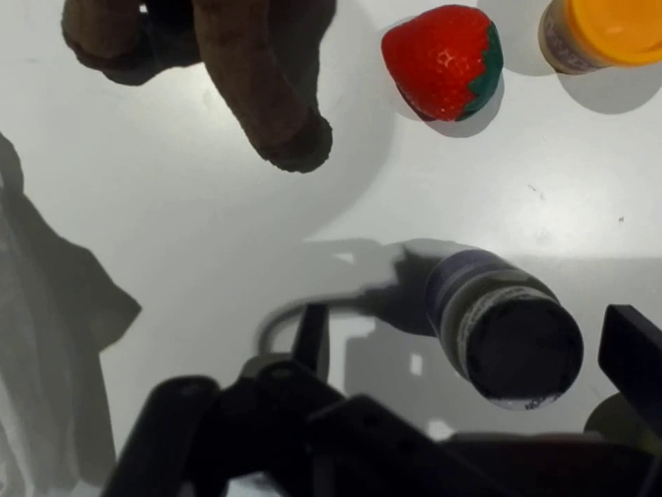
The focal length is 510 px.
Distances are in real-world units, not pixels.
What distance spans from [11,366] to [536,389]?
7.91 inches

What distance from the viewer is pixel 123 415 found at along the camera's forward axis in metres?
0.27

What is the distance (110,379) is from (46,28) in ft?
0.55

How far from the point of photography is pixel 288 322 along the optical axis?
0.835ft

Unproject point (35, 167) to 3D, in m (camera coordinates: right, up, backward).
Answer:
(-0.138, 0.038, -0.251)

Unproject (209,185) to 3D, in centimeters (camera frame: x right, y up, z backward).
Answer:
(-5.7, 3.0, -24.7)

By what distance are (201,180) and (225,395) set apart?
152 millimetres

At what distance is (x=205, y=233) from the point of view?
250 mm

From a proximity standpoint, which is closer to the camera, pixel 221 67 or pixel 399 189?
pixel 221 67

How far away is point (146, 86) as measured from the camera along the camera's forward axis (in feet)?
0.80

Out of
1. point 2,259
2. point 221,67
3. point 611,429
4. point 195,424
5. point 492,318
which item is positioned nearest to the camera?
point 195,424

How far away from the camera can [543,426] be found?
25.4 centimetres

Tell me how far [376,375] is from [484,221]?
9.4 centimetres

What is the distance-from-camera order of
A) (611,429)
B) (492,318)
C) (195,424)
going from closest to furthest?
(195,424) → (492,318) → (611,429)

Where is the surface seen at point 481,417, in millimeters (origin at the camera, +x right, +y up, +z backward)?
(77, -87, -255)

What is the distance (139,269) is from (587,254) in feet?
0.71

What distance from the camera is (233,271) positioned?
0.828 feet

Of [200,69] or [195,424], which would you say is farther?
[200,69]

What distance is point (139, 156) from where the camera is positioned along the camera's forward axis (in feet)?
0.81

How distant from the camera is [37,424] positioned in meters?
0.23

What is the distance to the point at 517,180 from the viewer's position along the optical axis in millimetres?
237

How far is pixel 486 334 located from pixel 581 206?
0.11 meters

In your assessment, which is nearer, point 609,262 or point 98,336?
point 609,262
